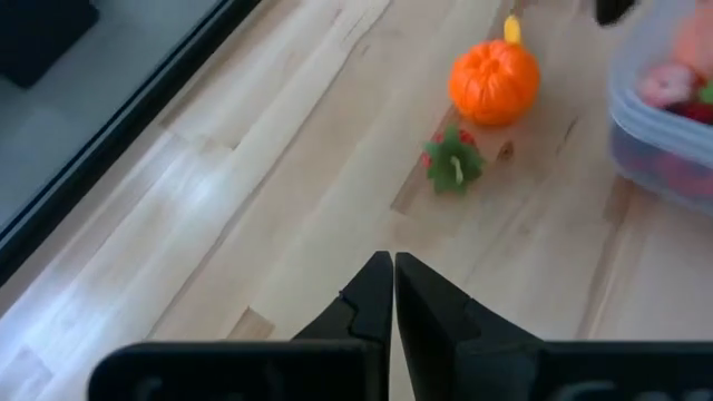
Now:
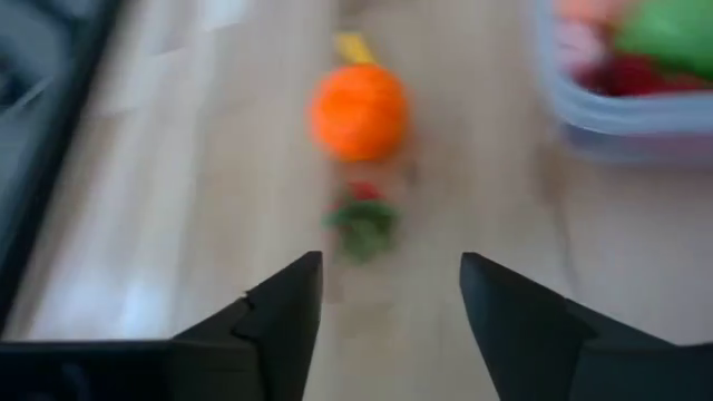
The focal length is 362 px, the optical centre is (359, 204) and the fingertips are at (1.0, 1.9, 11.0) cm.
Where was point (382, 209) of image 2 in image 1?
[473, 160]
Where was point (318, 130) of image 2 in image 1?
[450, 80]
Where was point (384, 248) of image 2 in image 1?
[459, 191]
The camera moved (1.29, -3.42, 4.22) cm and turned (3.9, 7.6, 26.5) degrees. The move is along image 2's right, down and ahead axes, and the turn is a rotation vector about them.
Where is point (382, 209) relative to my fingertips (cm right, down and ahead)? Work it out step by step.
Same point in image 1: (473, 160)
Lens distortion: small
Corrected for the turn = (473, 160) rotated by (-3.9, -7.6, -26.5) degrees = (398, 151)
Parallax in y = 151 - 209 = -58 px
Pixels from centre = 151 - 204 = -53 px
Depth = (focal length × move down - pixels from centre × move ahead) / parallax = (362 × (-3.42) - (-53) × 4.22) / (-58) = (-1238.04 - (-223.66)) / (-58) = -1014.38 / (-58) = 17.5 cm
Right of the camera = (x - centre x) × depth / focal length = (382 - 359) × 17.5 / 362 = 1.1 cm
Down from the camera = (y - centre y) × depth / focal length = (209 - 204) × 17.5 / 362 = 0.2 cm
Offset = (right, down, depth) - fingertips = (1.1, 0.2, 17.5) - (1.0, 1.9, 11.0) = (0.1, -1.7, 6.5) cm
Would closing now pinch that exact spot? no
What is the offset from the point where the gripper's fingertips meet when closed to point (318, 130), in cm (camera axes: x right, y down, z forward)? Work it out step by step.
Same point in image 1: (450, 80)
Lens distortion: small
Corrected for the turn = (450, 80) rotated by (-3.9, -7.6, -26.5) degrees = (344, 92)
Parallax in y = 92 - 130 = -38 px
Pixels from centre = 92 - 204 = -112 px
Depth = (focal length × move down - pixels from centre × move ahead) / parallax = (362 × (-3.42) - (-112) × 4.22) / (-38) = (-1238.04 - (-472.64)) / (-38) = -765.4 / (-38) = 20.1 cm
Right of the camera = (x - centre x) × depth / focal length = (318 - 359) × 20.1 / 362 = -2.3 cm
Down from the camera = (y - centre y) × depth / focal length = (130 - 204) × 20.1 / 362 = -4.1 cm
Offset = (right, down, depth) - fingertips = (-2.3, -4.1, 20.1) - (1.0, 1.9, 11.0) = (-3.3, -6.0, 9.1) cm
Would closing now pinch that exact spot? no
